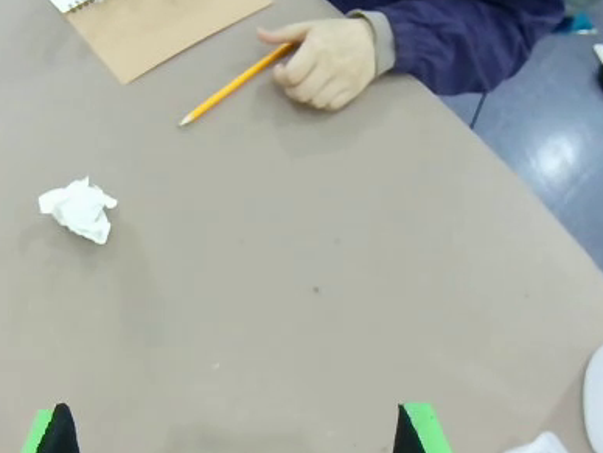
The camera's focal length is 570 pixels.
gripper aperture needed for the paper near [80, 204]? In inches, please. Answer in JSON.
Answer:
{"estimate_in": 2.3}
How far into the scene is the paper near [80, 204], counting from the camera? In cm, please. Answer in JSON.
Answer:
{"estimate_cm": 48.9}
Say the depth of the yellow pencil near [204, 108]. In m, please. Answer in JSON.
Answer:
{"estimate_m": 0.558}
